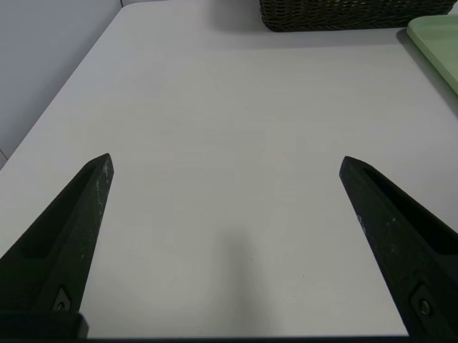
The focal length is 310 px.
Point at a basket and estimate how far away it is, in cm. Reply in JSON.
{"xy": [287, 15], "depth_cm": 40.6}
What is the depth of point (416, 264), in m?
0.079
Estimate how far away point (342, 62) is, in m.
0.356
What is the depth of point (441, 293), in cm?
7.0
